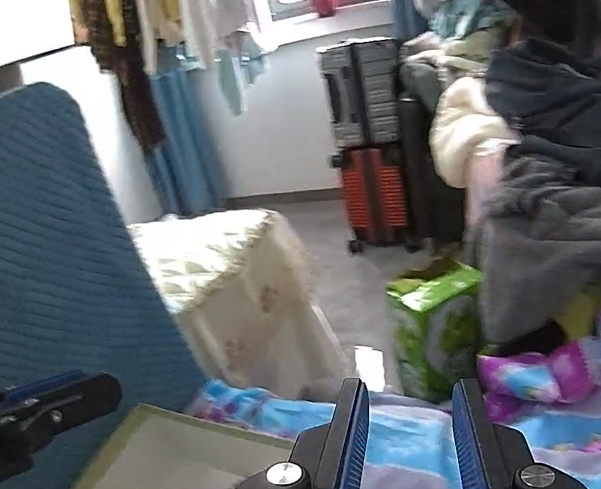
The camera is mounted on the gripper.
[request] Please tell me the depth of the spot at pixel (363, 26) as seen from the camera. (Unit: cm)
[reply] 185.7 centimetres
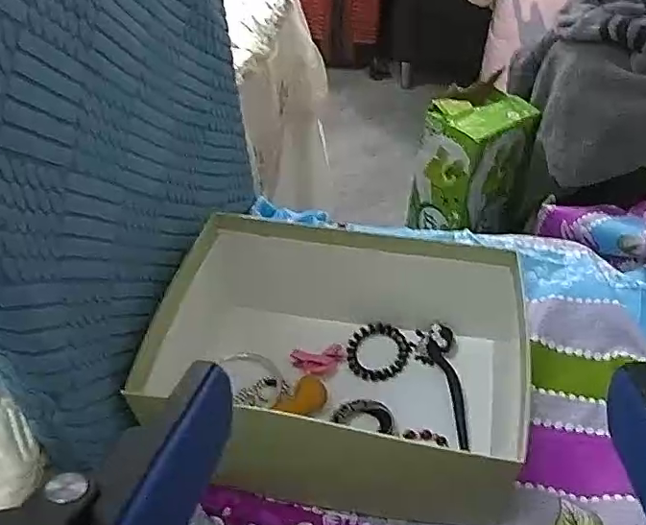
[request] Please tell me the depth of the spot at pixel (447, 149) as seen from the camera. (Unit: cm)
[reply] 89.8 centimetres
